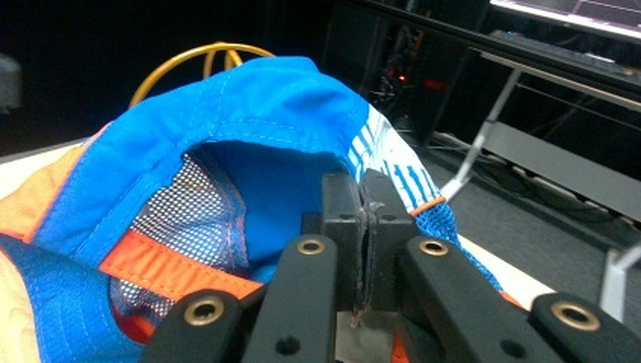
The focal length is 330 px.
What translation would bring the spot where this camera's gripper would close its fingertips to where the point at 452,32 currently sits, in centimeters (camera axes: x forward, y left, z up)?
(87.9, -39.4, 45.7)

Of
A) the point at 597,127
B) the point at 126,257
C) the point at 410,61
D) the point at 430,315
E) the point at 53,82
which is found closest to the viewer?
the point at 430,315

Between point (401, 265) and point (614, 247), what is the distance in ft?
7.03

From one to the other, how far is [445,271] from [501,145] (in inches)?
69.72

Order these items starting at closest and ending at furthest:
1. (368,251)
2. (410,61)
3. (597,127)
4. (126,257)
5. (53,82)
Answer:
(368,251)
(126,257)
(53,82)
(597,127)
(410,61)

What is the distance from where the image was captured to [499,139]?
158.8 centimetres

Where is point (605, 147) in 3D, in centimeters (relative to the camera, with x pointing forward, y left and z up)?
(154.6, -135.4, 16.0)

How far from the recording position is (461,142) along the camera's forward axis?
2090mm

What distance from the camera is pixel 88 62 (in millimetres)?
1217

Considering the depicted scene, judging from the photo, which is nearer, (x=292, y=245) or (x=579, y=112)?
(x=292, y=245)

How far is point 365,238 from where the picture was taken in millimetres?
82

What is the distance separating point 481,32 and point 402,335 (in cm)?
163.5

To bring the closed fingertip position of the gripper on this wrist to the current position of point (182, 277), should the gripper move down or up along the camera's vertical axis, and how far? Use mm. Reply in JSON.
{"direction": "down", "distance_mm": 25}

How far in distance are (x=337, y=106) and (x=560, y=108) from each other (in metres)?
1.87

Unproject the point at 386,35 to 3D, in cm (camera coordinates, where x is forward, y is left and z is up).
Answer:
(142.0, -28.8, 63.1)

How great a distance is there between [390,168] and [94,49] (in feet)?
4.78

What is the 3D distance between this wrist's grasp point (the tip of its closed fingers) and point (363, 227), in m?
0.03

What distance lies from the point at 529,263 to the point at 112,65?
1.90m

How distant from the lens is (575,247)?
5.140ft

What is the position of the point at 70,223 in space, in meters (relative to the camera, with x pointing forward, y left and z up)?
(0.102, 0.078, -0.013)

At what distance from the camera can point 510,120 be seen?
1685 millimetres

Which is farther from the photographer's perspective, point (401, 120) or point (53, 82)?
point (401, 120)

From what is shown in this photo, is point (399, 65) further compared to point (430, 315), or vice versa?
point (399, 65)

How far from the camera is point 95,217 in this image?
0.351 ft

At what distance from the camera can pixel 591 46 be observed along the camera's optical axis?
126.0 cm

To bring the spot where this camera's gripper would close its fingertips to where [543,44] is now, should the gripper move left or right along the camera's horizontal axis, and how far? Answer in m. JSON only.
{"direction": "right", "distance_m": 0.843}

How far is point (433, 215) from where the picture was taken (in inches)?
4.62
